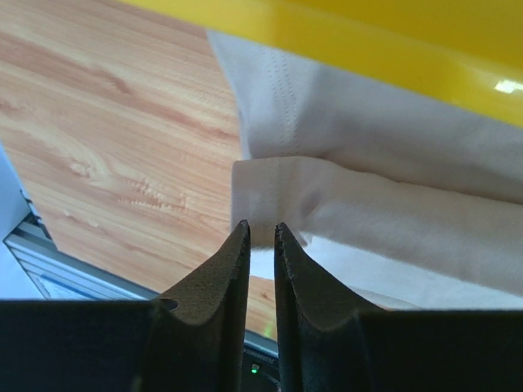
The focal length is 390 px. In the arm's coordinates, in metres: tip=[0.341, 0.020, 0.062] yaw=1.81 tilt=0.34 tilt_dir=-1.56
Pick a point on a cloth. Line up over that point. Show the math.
Cloth: pixel (452, 210)
Spot straight below the gripper: (287, 172)
Offset right in the image: about 0.073 m
Offset up in the image: about -0.010 m
Image right, in the arm's axes = (cos(yaw), sin(yaw)) = (cos(1.81), sin(1.81)) = (-0.237, 0.972)
Image up, in the arm's axes = (-sin(yaw), cos(yaw)) = (-0.972, -0.237)
Move = offset right * image right + offset up * image up = 0.073 * (-0.237, 0.972) + (-0.010) * (-0.972, -0.237) = (-0.008, 0.073) m
Goal = tip + move = (0.341, 0.020) + (-0.008, 0.073) = (0.333, 0.093) m
Distance to move = sqrt((-0.008)^2 + 0.073^2) = 0.073 m
Already lined up (within 0.02 m)? 0.073 >= 0.02, so no
